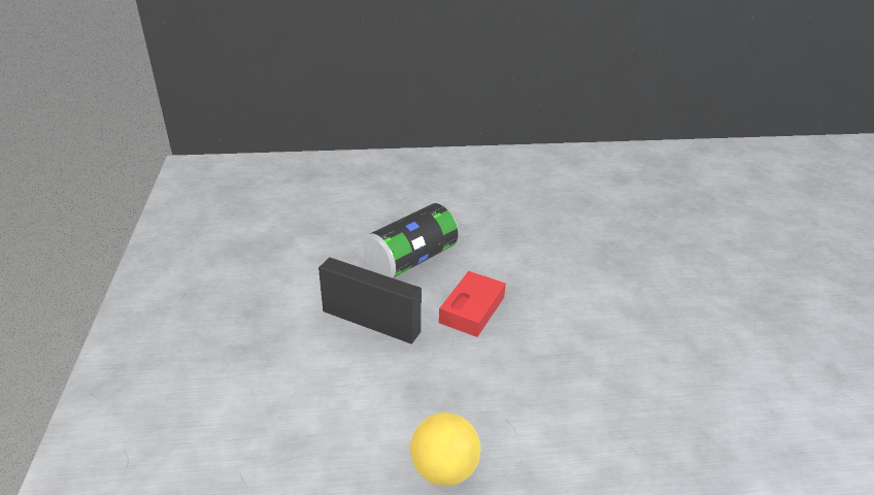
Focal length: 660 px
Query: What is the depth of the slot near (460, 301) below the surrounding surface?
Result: 6 millimetres
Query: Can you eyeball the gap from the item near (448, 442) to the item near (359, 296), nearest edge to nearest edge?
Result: 142 millimetres
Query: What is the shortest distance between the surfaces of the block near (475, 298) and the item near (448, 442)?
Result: 158 millimetres
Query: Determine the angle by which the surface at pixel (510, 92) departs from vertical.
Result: 0 degrees
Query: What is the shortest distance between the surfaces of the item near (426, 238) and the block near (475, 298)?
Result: 57 millimetres
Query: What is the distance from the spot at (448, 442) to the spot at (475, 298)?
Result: 251 millimetres
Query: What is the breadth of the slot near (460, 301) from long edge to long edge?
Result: 14 millimetres
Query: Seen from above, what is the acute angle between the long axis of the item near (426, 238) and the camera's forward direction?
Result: 46 degrees
